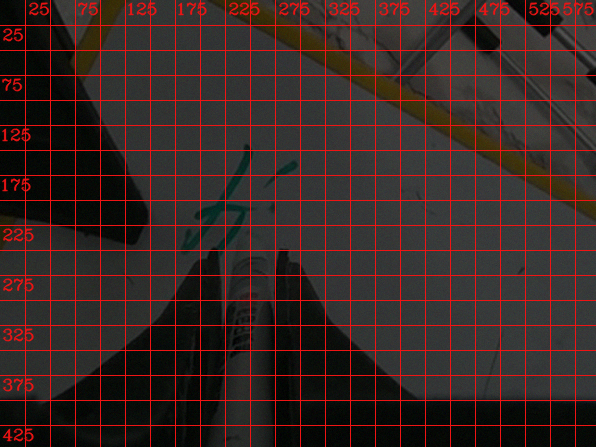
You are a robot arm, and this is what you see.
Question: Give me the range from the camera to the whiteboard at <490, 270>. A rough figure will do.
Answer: 240 mm

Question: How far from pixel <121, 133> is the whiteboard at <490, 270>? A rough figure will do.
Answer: 130 mm

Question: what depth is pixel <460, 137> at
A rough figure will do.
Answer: 216 mm

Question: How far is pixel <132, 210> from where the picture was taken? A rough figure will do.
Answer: 205 mm

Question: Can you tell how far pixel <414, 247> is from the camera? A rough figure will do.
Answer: 232 mm

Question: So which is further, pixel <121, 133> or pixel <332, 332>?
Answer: Pixel <121, 133>

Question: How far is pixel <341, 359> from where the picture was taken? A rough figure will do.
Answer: 97 mm

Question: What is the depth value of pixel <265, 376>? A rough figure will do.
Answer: 112 mm

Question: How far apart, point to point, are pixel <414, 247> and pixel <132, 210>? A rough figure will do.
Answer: 92 mm

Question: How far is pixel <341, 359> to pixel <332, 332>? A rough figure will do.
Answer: 12 mm

